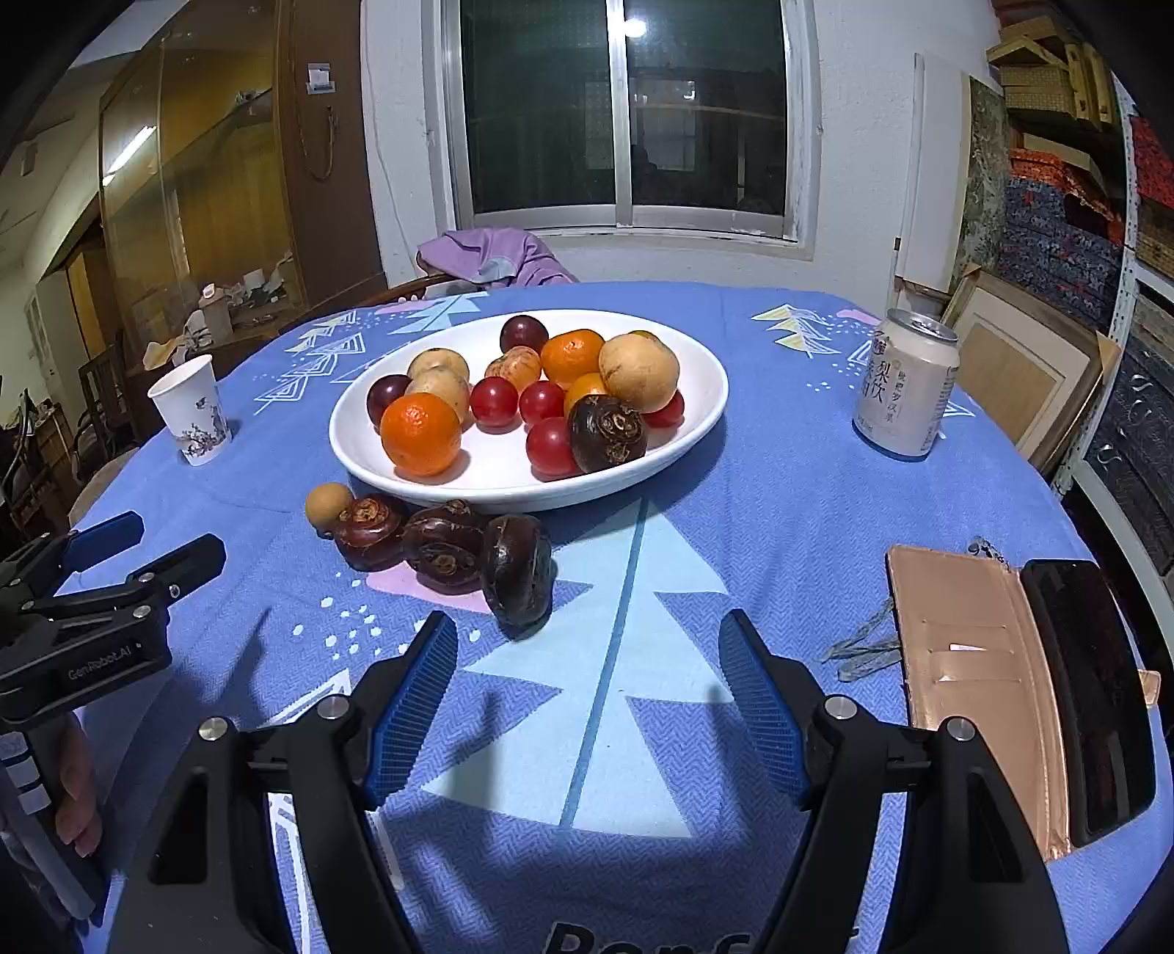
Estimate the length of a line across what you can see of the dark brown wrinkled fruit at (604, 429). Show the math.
Real span ~ 3.7 cm
Edges: (570, 439), (642, 419)
Span in pixels = sqrt((642 - 570)**2 + (439 - 419)**2) = 75 px
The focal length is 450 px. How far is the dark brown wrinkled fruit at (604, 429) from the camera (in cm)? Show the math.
Distance = focal length * real span / span in pixels = 450 * 3.7 / 75 = 22.2 cm
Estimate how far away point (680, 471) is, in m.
0.251
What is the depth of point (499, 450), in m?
0.261
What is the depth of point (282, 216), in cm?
79.6
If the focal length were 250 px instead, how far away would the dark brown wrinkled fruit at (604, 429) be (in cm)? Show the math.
Distance = focal length * real span / span in pixels = 250 * 3.7 / 75 = 12.3 cm
